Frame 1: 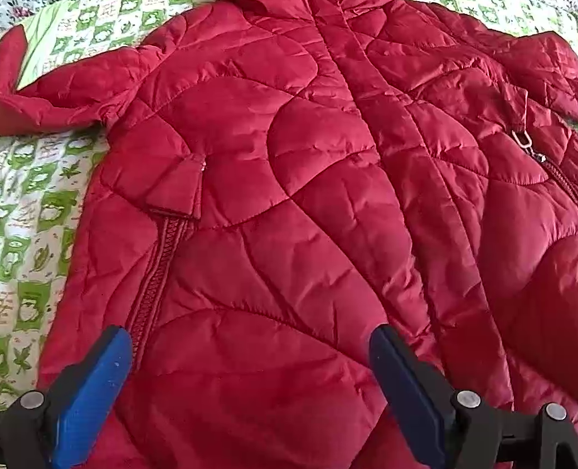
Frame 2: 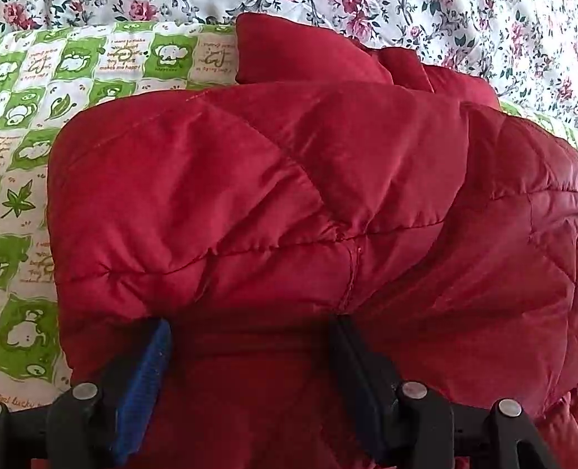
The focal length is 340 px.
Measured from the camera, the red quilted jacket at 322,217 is 10.8 centimetres away.
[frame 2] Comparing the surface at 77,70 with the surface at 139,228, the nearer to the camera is the surface at 139,228.
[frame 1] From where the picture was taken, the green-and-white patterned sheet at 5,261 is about 23.6 centimetres away.
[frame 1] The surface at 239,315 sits 19.6 centimetres from the camera.
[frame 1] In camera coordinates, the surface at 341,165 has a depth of 25.0 centimetres.
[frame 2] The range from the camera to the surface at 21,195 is 17.4 centimetres.
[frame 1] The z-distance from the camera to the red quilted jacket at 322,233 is 22.2 centimetres.
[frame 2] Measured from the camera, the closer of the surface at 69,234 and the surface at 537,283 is the surface at 69,234.
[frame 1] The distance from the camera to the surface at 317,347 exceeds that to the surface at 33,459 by 14.4 centimetres.
